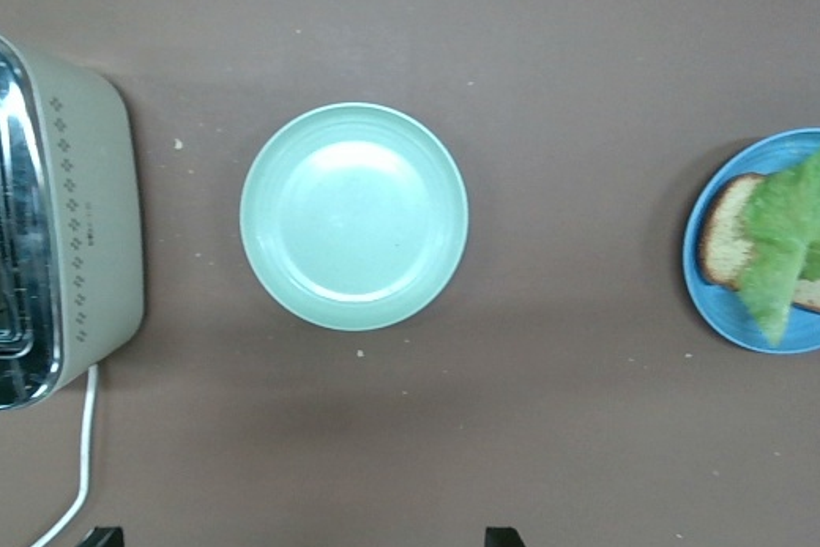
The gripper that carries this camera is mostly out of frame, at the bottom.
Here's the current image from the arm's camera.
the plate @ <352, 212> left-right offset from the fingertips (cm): right by 1.6
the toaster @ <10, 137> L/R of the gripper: left
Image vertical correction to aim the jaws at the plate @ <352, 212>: up
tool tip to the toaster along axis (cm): 21.9
